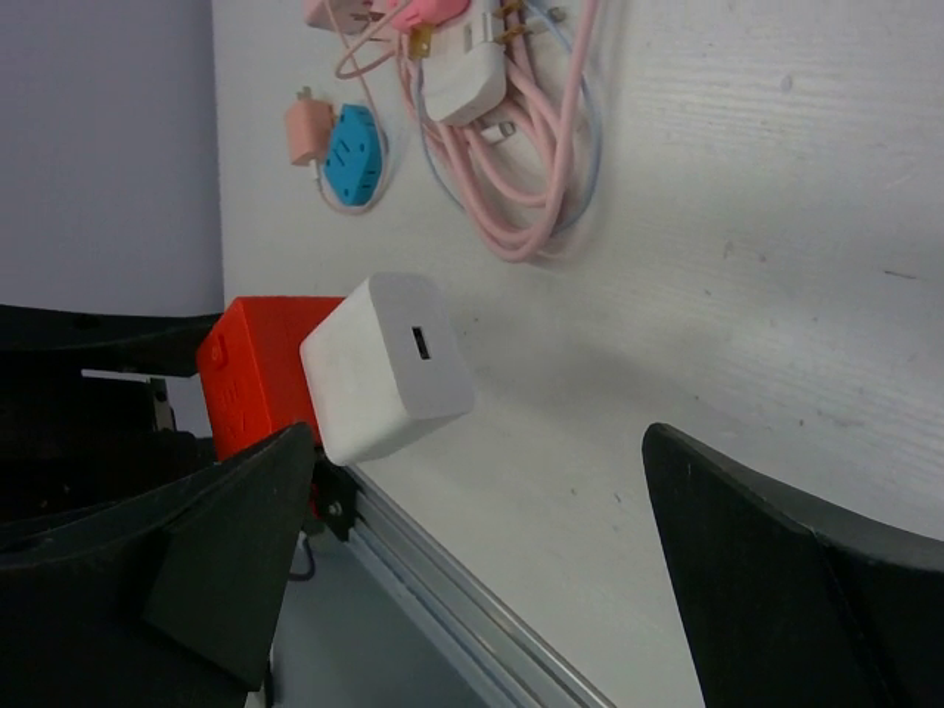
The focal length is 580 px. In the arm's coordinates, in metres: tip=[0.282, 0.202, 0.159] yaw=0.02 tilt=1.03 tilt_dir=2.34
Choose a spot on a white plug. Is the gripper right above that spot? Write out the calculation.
White plug: pixel (388, 376)
Spot straight below the gripper: (743, 359)
Offset right in the picture ≈ -0.049 m
Offset up in the picture ≈ 0.006 m, after correcting for the viewing angle (in raw pixels, the point is below the landing spot)
Picture right, in the arm's axes = (cos(yaw), sin(yaw)) = (cos(0.02), sin(0.02)) = (1.000, 0.020)
Picture up, in the arm's axes = (-sin(yaw), cos(yaw)) = (-0.020, 1.000)
Move = offset right · picture right + offset up · picture up = -0.049 · (1.000, 0.020) + 0.006 · (-0.020, 1.000) = (-0.049, 0.005) m
Target = tip + move = (0.282, 0.202) + (-0.049, 0.005) = (0.233, 0.207) m
Distance to move = √((-0.049)² + 0.005²) = 0.049 m
Lined up (within 0.02 m)? 0.049 ≥ 0.02, so no
